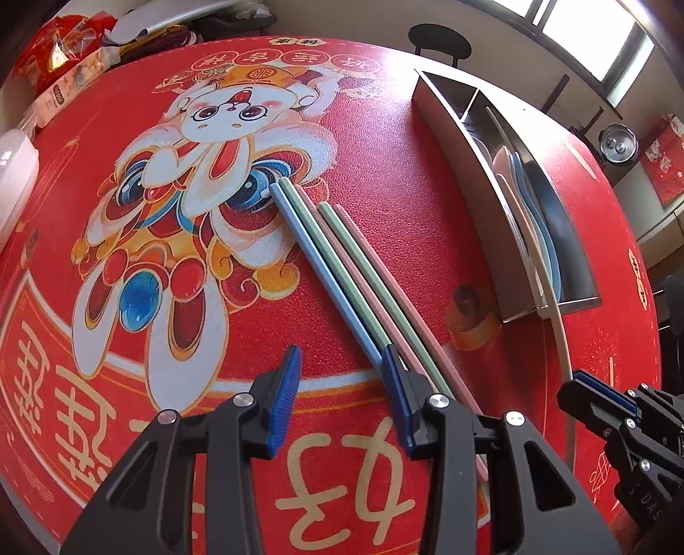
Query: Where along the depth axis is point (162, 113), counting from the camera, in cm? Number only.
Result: 19.6
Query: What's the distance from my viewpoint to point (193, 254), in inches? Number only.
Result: 5.6
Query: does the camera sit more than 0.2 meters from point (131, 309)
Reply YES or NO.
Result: NO
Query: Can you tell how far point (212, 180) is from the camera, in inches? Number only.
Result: 6.5
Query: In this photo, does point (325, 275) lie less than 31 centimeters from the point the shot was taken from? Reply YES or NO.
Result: YES
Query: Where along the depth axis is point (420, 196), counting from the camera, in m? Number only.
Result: 0.183
